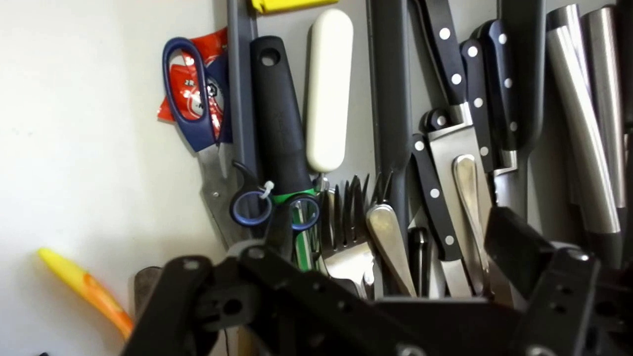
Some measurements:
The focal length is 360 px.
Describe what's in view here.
A drawer with a divided tray of knives, forks, scissors and other kitchen utensils, seen past the dark parts of a gripper along the bottom edge.

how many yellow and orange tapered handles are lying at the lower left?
There is one.

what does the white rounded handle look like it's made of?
It looks like smooth plastic.

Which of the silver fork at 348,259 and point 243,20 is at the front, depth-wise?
point 243,20

